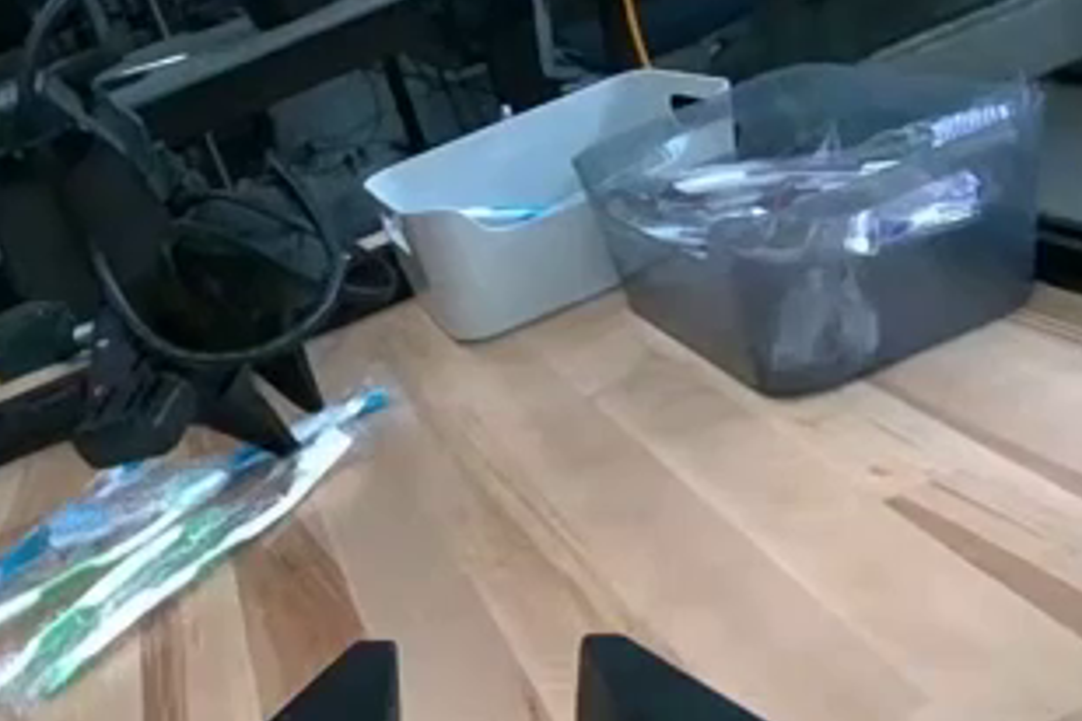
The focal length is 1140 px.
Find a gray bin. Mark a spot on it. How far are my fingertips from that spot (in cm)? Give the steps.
Where the fingertips would meet: pixel (511, 677), depth ≈ 10.9 cm
Gray bin: pixel (814, 271), depth ≈ 44.0 cm
Forward = object depth − fingertip depth = 44.0 − 10.9 = 33.1 cm
Right of the fingertips ≈ 15.0 cm
Down from the fingertips ≈ -10.1 cm
Straight-line distance = √(forward² + right² + down²) = √(33.1² + 15.0² + (-10.1)²) = 37.7 cm
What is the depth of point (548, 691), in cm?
35.8
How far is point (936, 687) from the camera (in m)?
0.306
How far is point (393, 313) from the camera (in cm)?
72.3
